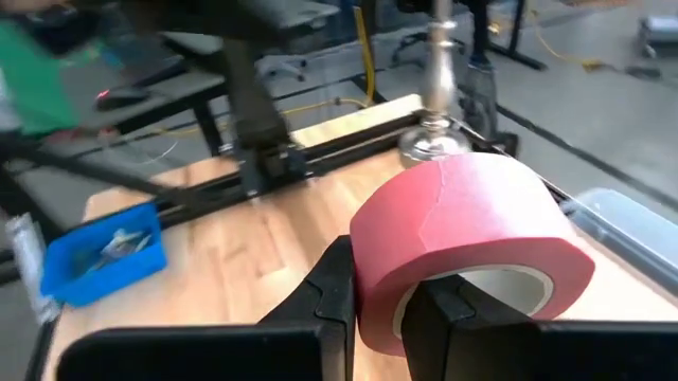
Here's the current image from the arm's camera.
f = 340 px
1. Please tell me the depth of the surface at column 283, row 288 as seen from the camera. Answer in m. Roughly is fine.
Roughly 0.5 m.
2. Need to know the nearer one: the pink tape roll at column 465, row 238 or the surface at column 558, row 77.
The pink tape roll at column 465, row 238.
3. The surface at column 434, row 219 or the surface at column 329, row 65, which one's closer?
The surface at column 434, row 219.
